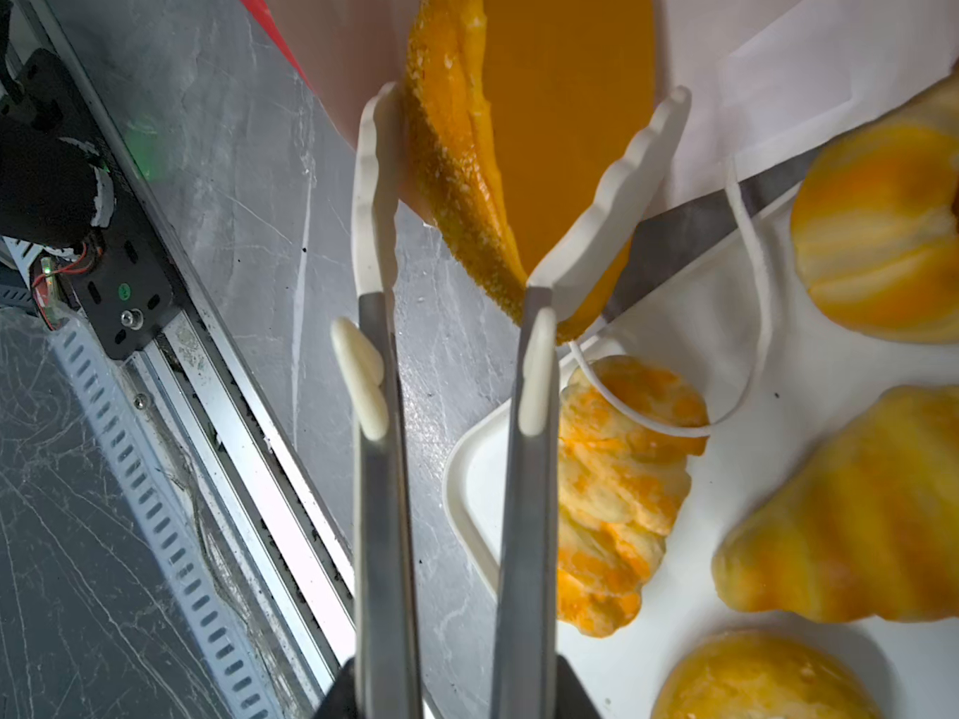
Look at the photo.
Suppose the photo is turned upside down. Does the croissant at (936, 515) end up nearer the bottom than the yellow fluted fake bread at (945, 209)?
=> no
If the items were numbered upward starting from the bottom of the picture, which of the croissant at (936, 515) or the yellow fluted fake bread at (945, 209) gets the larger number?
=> the yellow fluted fake bread
